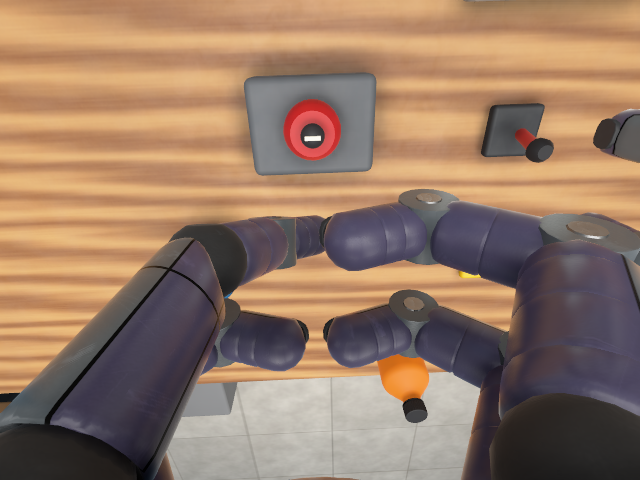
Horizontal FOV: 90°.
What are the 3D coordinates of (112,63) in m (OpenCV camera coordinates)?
(-0.261, -0.222, 0.401)

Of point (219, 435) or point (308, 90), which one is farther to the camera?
point (219, 435)

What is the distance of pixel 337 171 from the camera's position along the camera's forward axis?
16.92 inches

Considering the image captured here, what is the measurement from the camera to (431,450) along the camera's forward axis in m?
2.437

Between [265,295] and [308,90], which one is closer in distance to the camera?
[308,90]

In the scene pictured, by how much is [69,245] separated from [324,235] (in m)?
0.594

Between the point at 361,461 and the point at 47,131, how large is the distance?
2858 mm

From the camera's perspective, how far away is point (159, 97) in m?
0.422

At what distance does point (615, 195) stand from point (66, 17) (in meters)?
0.809

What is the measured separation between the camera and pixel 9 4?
0.369 meters

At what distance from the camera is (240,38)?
1.289ft

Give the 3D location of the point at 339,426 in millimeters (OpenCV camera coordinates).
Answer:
(137, 1313, 2246)

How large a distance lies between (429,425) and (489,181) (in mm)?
2333

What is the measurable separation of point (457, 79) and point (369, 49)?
124 millimetres

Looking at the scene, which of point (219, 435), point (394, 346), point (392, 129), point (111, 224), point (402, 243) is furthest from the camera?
point (219, 435)

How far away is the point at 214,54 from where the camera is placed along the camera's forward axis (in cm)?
40.0

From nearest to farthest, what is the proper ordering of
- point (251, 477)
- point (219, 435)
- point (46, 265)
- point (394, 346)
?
point (394, 346), point (46, 265), point (219, 435), point (251, 477)

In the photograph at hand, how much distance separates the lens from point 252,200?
0.497 meters

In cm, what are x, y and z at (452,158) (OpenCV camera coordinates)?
(19.7, -12.1, 47.4)

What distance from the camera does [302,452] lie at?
2393mm

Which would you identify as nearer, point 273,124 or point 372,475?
point 273,124

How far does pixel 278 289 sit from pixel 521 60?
1.629ft

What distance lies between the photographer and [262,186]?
48.6 centimetres
